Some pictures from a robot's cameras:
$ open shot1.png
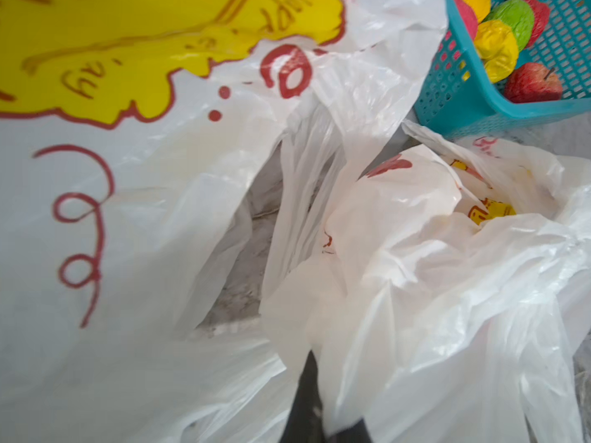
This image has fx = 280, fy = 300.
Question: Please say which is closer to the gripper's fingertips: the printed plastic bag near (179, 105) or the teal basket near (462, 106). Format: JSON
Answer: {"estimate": "printed plastic bag"}

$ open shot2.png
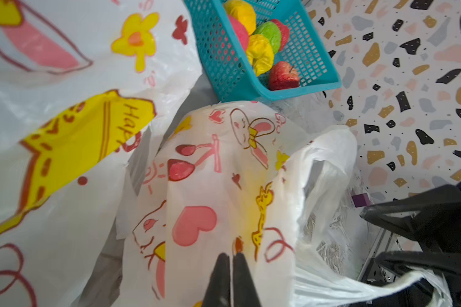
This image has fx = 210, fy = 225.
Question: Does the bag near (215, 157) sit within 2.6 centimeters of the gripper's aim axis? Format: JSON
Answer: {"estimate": true}

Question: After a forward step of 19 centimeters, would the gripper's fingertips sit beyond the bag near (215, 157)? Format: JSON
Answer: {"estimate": true}

